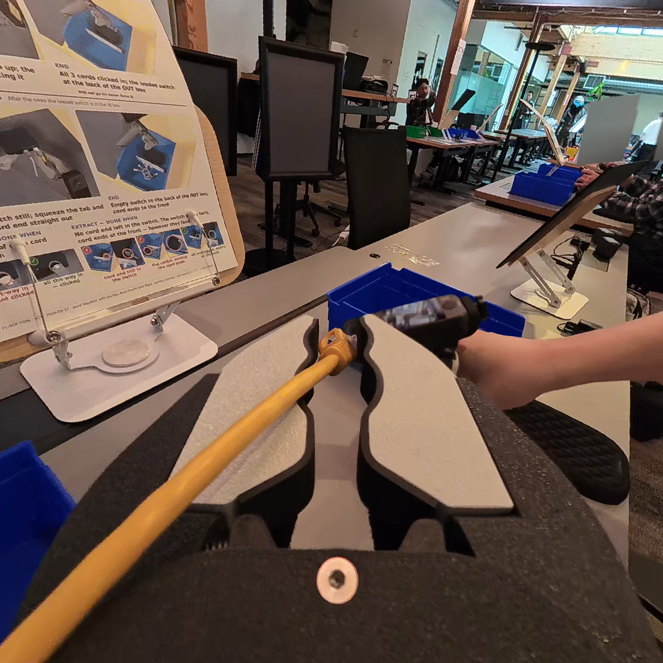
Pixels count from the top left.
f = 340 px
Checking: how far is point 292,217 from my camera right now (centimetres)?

114.9 centimetres.

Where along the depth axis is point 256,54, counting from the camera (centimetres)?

506.6 centimetres.

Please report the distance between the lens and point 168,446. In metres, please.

0.074 metres.

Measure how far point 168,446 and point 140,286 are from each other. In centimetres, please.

39.5 centimetres.

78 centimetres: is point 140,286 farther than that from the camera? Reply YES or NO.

NO.

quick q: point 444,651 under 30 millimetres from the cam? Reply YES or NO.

NO.

